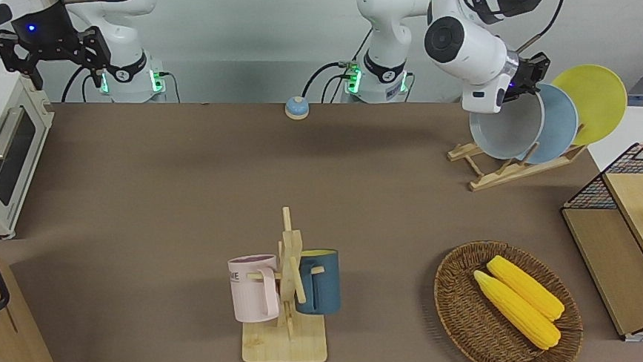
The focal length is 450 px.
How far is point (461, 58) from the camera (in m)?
0.734
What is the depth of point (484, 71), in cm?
78.2
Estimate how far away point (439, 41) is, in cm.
74.3
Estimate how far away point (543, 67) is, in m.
0.875
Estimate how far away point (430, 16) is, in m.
0.807
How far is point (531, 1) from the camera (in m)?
0.706
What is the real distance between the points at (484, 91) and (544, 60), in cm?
15.5
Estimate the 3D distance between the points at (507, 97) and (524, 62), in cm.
10.0
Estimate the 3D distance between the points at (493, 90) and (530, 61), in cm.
13.4
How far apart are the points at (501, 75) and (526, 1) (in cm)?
13.1
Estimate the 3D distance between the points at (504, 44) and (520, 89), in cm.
17.1
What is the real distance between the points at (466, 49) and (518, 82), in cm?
20.0
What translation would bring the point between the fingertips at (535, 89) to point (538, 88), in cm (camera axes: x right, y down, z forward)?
-0.4, 0.3, -1.9
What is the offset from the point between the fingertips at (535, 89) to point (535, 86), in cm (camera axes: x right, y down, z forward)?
-1.7, 0.0, -2.8
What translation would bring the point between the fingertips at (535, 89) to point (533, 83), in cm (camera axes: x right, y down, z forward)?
-3.0, -0.2, -4.5
